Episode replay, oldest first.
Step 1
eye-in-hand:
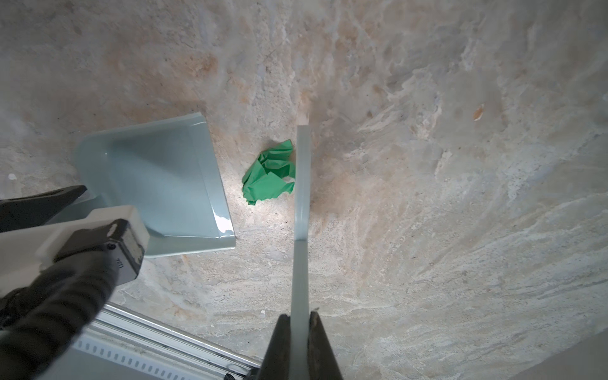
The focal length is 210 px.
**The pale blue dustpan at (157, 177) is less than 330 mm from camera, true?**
yes

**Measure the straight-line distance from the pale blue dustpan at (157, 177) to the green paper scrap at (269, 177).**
116 mm

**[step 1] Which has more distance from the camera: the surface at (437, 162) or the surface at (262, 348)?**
the surface at (262, 348)

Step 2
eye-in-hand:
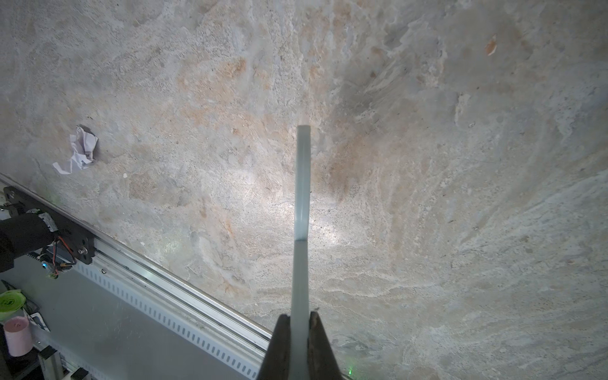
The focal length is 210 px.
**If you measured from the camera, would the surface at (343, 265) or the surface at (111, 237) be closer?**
the surface at (343, 265)

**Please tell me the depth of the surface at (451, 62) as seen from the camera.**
177 mm

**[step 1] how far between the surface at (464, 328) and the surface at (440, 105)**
278 mm

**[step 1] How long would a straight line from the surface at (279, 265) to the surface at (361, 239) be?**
99 mm

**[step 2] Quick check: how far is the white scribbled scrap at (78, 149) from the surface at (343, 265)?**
402 mm

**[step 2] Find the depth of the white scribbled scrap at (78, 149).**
307 mm

